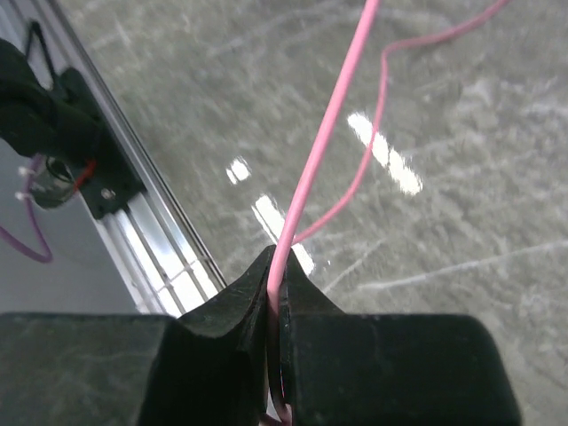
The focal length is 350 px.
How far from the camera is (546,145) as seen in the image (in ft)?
0.912

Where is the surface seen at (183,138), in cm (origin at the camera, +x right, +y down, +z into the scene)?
(-11.8, -7.9, 38.2)

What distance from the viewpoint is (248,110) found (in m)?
0.362

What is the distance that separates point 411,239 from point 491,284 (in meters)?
0.071

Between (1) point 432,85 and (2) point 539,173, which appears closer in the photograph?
(2) point 539,173

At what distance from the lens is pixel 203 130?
375 mm

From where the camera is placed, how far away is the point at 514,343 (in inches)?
10.59

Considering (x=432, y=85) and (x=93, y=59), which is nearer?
(x=432, y=85)

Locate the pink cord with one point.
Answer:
(330, 106)

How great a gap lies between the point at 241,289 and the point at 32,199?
1.494 feet

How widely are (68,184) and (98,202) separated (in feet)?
0.191

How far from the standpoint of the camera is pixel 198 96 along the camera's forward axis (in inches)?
15.06

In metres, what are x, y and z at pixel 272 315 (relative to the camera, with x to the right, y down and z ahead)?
(-0.004, 0.025, 0.084)

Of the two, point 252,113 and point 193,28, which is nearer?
point 252,113

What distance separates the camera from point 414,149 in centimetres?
30.8

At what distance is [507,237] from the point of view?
0.279 metres

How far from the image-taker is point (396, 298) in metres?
0.298

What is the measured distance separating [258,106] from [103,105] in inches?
8.00
